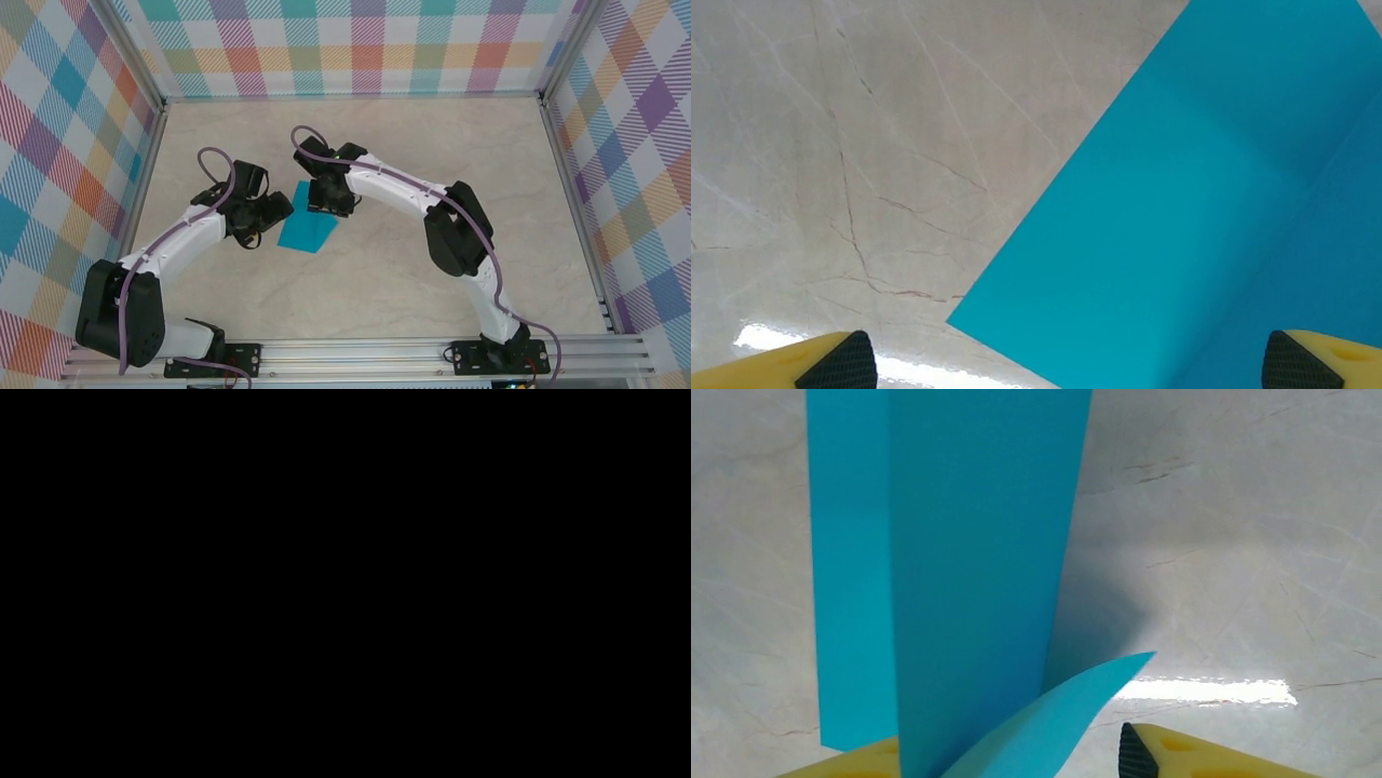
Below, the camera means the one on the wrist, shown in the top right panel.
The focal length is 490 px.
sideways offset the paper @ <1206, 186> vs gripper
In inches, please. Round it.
2 right

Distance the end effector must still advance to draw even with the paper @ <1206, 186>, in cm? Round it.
10

